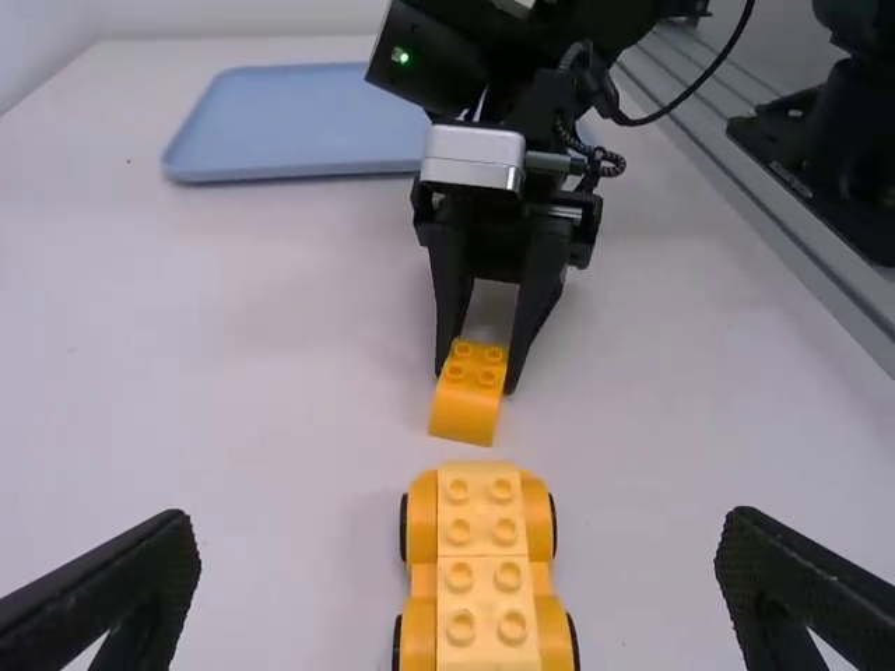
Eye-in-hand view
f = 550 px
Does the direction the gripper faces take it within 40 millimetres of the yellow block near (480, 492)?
no

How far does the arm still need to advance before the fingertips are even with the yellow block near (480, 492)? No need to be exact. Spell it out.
eighty-nine millimetres

